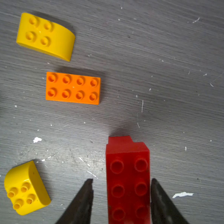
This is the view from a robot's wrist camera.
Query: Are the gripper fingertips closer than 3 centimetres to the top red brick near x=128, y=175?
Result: yes
